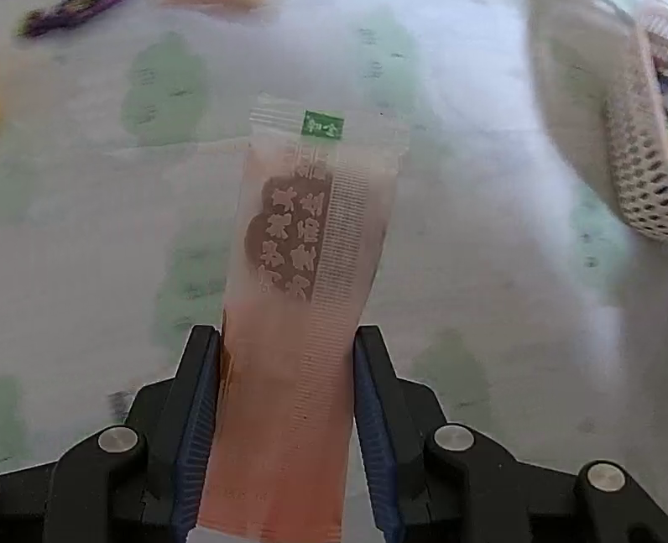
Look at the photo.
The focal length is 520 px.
What's the camera's distance to the spot at (52, 44), in mm? Just the number.

223

how far apart the spot at (178, 76) and the spot at (52, 44)
Give it in mm. Just the number.

74

how far is the spot at (594, 398) from the spot at (150, 282) in real life
Give it in mm. Just the number.

242

Please determine whether the spot at (598, 138) is closer to the camera than the spot at (150, 282).

No

